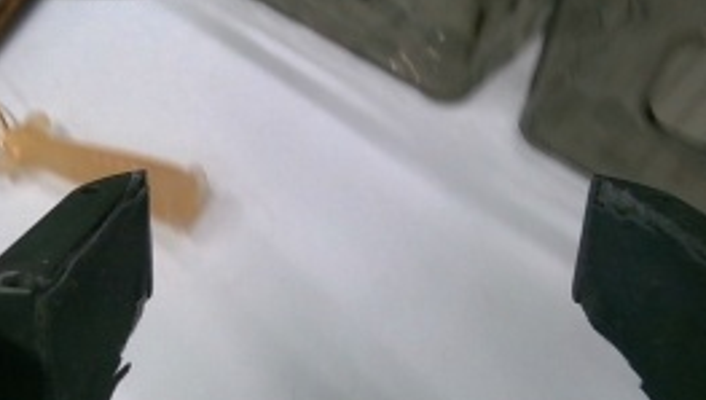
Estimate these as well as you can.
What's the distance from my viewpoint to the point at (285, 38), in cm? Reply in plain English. The estimated depth of the point at (285, 38) from the camera is 23.9 cm.
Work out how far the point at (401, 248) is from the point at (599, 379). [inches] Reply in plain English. The 3D distance between the point at (401, 248) and the point at (599, 379) comes to 2.4 in.
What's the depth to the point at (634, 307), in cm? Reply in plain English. The point at (634, 307) lies at roughly 8.8 cm from the camera.
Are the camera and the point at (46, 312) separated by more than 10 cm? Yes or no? No.
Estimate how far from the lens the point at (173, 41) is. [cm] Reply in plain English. In this image, the depth of the point at (173, 41) is roughly 24.2 cm.
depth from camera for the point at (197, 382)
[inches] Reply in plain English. The point at (197, 382) lies at roughly 6.1 in from the camera.
